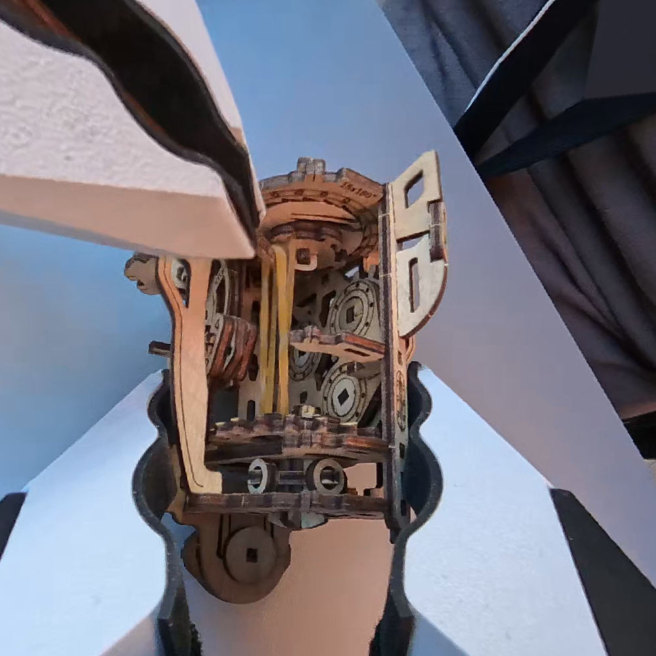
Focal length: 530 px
The camera is separated from the point at column 96, row 313 by 169 millimeters.
Relative to the camera, the point at column 67, row 44 sits at a depth of 72 millimeters.
The estimated depth of the point at column 228, row 596 from the camera is 127 millimeters.
From the lens, the point at column 446, row 355 is about 213 millimeters away.
